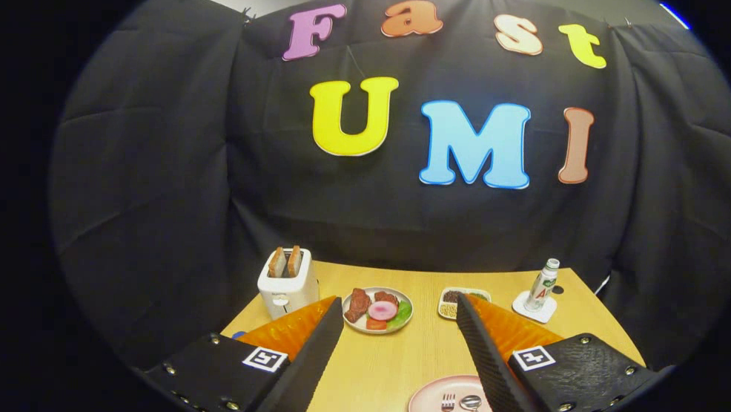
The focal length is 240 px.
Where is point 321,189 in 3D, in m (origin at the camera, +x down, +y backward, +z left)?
(-0.066, -0.860, 0.159)

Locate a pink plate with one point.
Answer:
(429, 401)

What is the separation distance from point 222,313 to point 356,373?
913 mm

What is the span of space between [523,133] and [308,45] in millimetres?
865

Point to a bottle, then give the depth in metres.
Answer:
(542, 286), 0.510 metres

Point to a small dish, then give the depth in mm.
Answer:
[448, 309], 591 mm

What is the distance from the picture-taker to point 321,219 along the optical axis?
89.5cm

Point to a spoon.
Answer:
(472, 405)

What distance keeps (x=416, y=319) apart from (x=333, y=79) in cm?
90.1

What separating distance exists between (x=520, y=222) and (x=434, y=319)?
1.542 feet

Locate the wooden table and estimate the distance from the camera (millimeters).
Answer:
[376,371], 399 millimeters

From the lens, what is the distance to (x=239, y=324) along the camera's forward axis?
0.544 m

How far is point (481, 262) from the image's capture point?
0.780 m

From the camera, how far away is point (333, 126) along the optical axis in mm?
779

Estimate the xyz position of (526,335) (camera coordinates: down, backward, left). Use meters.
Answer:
(0.068, -0.076, -0.068)

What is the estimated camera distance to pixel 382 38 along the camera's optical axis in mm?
647

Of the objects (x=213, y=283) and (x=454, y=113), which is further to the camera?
(x=213, y=283)

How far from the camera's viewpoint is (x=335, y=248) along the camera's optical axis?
0.914m

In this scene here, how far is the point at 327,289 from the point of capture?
2.365 feet

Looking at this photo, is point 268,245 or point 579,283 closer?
point 579,283

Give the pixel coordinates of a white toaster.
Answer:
(287, 286)

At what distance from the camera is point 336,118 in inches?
30.25

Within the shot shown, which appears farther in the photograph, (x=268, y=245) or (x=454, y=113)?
(x=268, y=245)
